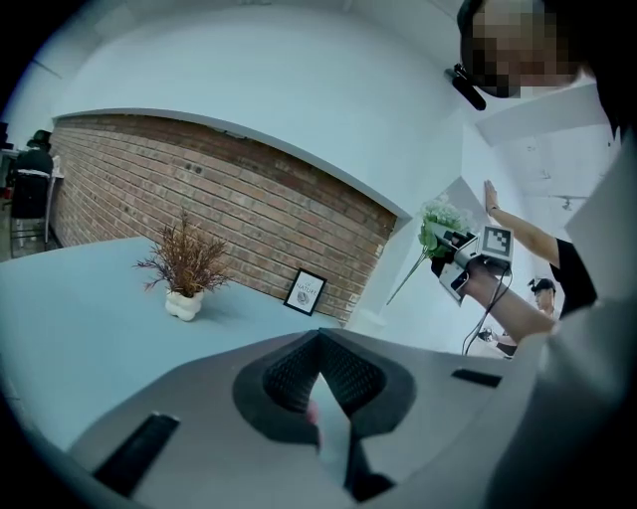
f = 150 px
Question: Measure the point at <413, 183> to the point at <196, 183>, straight line. Measure in inches. Round it.
Answer: 42 inches

Question: the depth at the point at <413, 183>? Measure in inches. Round it.
Answer: 25 inches

Question: What is the distance between the camera and the point at <196, 183>? Measure in inches. Round it.
Answer: 23 inches

Question: The point at <257, 163> is it farther from camera than the point at <337, 318>? (Y/N)
Answer: N

Question: What is the distance between the point at <397, 262> and the point at <200, 227>, measured point to point? Measure in inches. Round it.
Answer: 38 inches

Question: How much distance separates the camera from the point at <200, 227>? Measure in inches. Round it.
Answer: 24 inches

